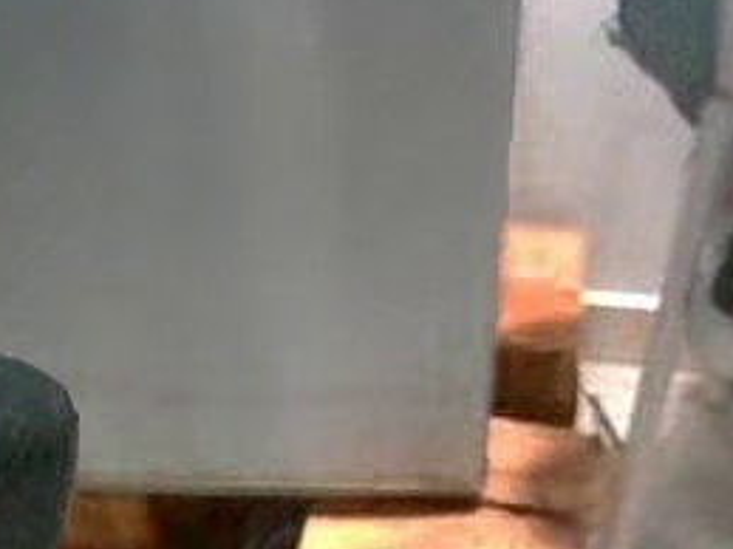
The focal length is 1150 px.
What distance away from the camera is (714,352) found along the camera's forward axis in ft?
2.288

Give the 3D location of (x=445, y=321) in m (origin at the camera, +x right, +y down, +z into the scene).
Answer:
(0.049, 0.029, 0.710)

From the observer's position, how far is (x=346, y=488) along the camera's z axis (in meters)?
0.796

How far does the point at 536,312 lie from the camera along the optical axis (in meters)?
0.998

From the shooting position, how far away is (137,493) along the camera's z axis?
901mm

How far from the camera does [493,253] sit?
2.221ft

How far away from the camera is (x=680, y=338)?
2.399 feet

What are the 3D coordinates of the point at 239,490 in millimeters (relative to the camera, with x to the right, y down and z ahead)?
(-91, 154, 806)

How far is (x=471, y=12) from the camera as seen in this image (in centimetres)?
58.3

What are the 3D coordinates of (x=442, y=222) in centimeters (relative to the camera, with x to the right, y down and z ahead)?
(4.3, -2.9, 65.7)

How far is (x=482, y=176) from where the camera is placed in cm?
64.4

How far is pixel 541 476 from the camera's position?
0.838 m
